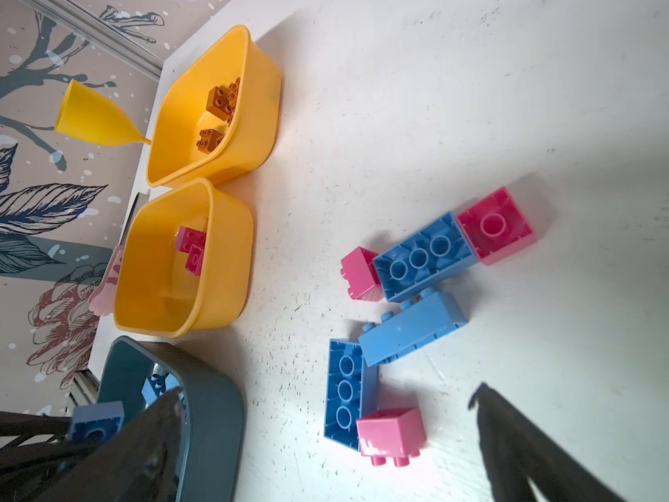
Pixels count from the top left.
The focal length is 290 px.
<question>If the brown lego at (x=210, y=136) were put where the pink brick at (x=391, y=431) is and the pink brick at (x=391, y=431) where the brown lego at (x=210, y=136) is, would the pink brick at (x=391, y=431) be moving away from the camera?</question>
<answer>yes</answer>
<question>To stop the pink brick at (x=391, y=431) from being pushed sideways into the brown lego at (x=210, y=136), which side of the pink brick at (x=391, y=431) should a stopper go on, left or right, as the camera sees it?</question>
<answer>left</answer>
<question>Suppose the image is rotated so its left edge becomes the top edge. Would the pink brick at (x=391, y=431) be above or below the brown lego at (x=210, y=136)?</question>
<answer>below</answer>
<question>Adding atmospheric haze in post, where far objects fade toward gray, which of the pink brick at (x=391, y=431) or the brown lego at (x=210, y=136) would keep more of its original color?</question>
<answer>the pink brick</answer>
